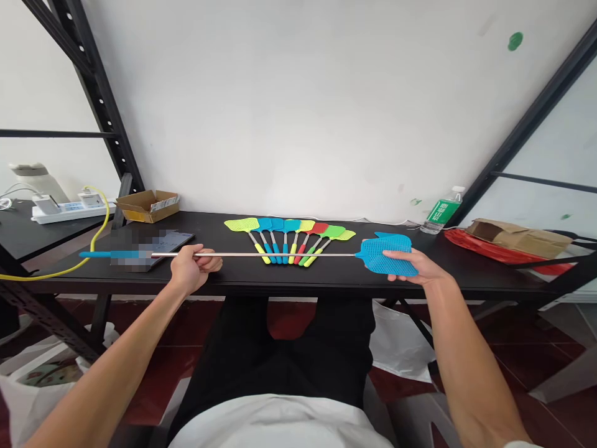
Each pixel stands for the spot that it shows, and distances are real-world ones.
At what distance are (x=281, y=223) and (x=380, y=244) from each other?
13.83 inches

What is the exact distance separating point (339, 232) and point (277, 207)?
0.26m

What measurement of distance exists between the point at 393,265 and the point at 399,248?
0.155 ft

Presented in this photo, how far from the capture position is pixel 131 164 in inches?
23.51

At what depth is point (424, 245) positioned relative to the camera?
728mm

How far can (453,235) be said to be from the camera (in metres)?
0.68

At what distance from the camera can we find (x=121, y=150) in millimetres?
575

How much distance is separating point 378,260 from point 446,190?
583 millimetres

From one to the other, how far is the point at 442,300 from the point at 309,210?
0.52 m

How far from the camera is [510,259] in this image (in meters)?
0.56

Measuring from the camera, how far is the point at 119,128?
0.53m

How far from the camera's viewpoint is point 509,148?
601mm

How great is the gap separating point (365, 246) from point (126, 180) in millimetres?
720

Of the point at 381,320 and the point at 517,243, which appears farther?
the point at 381,320

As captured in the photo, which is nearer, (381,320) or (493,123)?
(493,123)

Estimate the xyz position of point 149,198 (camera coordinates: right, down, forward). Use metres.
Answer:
(-0.481, -0.109, 0.646)

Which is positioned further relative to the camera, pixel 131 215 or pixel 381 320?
pixel 381 320

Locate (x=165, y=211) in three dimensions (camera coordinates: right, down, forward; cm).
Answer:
(-41.7, -5.3, 62.4)

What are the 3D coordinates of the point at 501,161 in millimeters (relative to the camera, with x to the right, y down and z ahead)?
(647, -263, 627)

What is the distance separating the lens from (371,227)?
2.409 feet

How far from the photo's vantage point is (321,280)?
0.43m
